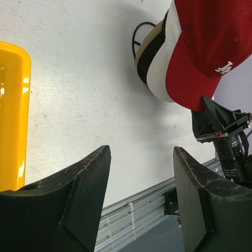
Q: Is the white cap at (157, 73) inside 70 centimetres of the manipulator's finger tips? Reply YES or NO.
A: YES
